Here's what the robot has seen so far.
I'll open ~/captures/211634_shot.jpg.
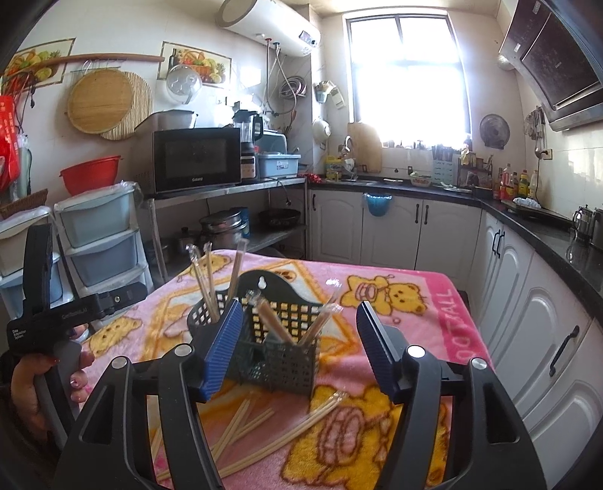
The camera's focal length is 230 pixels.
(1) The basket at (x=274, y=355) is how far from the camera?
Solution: 0.261 meters
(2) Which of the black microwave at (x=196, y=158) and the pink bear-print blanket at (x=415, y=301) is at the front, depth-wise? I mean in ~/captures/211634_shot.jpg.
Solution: The pink bear-print blanket
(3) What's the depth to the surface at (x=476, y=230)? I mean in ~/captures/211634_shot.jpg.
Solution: 1.149 meters
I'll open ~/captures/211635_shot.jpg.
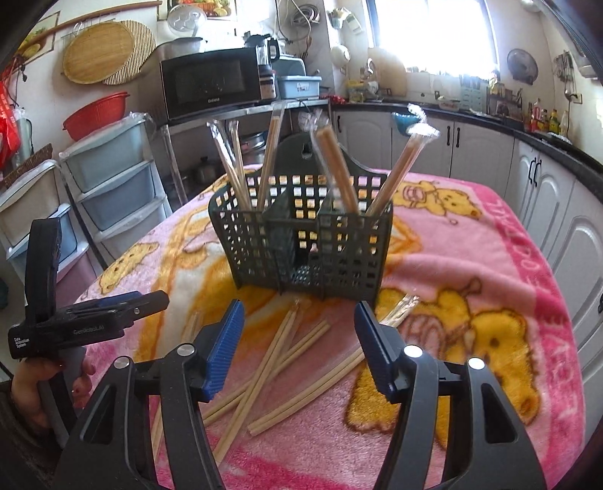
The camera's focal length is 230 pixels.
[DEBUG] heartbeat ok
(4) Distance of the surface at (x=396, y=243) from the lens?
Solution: 0.316 meters
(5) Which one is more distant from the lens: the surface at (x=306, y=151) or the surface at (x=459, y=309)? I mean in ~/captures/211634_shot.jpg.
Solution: The surface at (x=306, y=151)
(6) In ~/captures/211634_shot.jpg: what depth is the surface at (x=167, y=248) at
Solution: 1.070 meters
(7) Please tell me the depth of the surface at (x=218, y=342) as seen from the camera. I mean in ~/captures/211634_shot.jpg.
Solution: 0.087 meters
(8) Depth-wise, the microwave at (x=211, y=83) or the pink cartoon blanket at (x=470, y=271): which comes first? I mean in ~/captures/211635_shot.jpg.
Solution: The pink cartoon blanket
